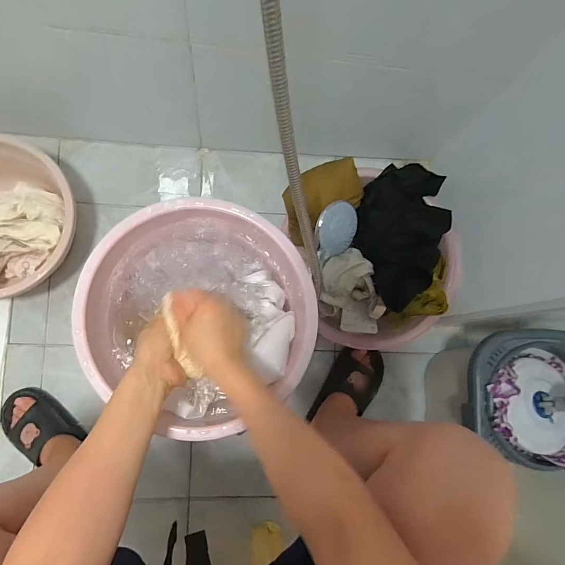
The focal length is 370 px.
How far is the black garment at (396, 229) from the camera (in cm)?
67.0
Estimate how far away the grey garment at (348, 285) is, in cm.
66.9
